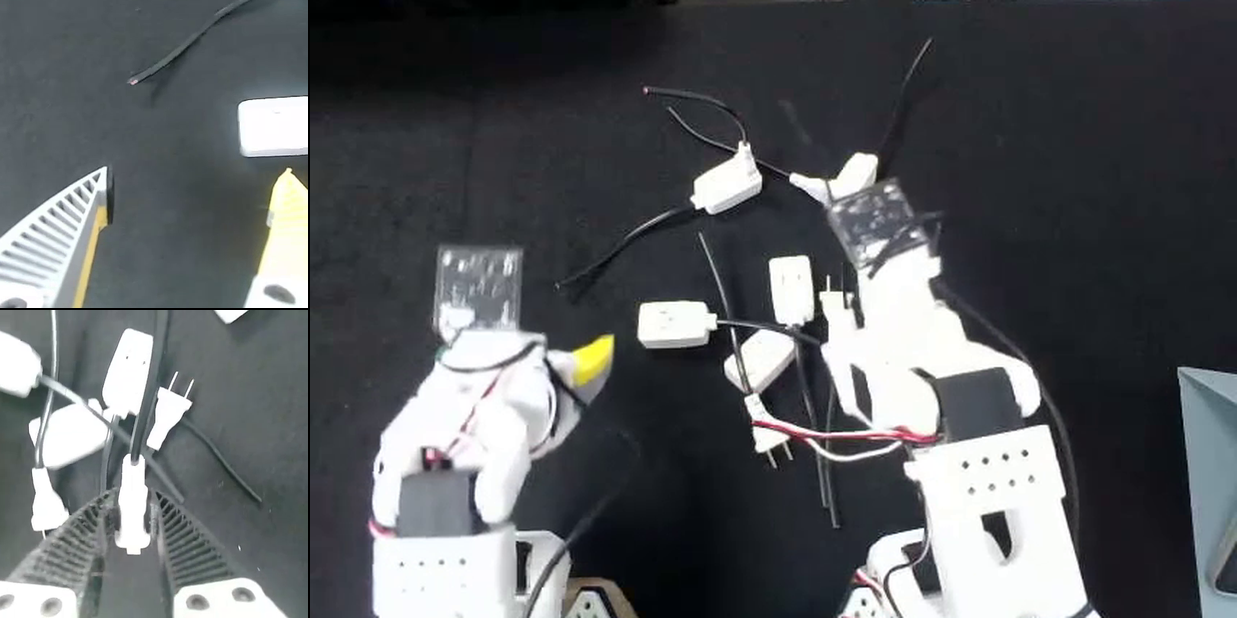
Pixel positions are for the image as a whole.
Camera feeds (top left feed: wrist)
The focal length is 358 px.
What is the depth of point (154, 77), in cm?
21.7
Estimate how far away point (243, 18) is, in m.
0.23
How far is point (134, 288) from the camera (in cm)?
18.3
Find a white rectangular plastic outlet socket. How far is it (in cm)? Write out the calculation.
Position in the image: (289, 127)
Edges: (295, 97), (298, 154)
Span in the image = √((298 - 295)² + (154 - 97)²) = 57 px
Physical span ≈ 3.0 cm
Depth = focal length · physical span / span in the image = 358 · 3.0 / 57 = 18.8 cm
